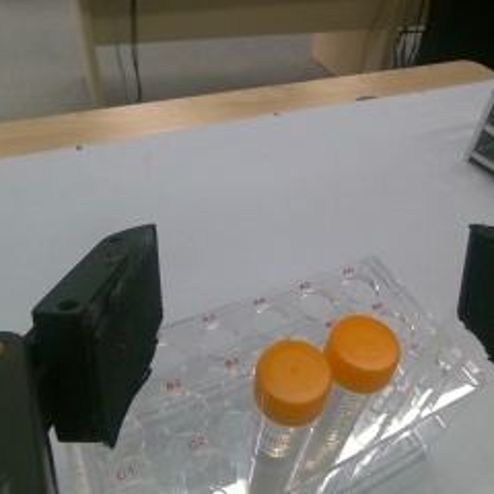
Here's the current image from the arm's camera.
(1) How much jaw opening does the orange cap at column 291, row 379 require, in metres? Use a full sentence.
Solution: The estimated width of the orange cap at column 291, row 379 is 0.020 m.
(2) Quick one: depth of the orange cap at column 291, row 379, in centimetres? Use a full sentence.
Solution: In this image, the depth of the orange cap at column 291, row 379 is roughly 11.8 cm.
